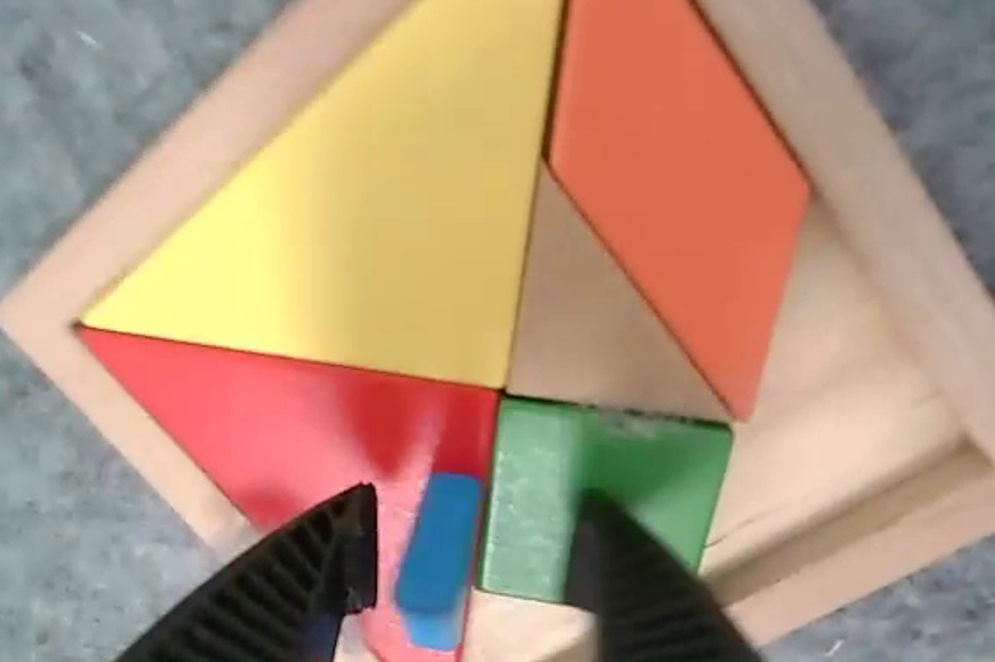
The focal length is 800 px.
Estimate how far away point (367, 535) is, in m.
0.117
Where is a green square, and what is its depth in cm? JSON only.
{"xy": [535, 508], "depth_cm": 12.7}
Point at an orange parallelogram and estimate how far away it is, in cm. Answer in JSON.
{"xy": [668, 160], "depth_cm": 10.7}
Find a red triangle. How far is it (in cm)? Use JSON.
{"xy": [307, 423], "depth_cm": 12.9}
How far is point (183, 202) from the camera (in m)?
0.119
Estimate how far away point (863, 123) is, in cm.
10.2
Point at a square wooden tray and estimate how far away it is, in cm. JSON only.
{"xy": [130, 229], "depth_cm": 12.2}
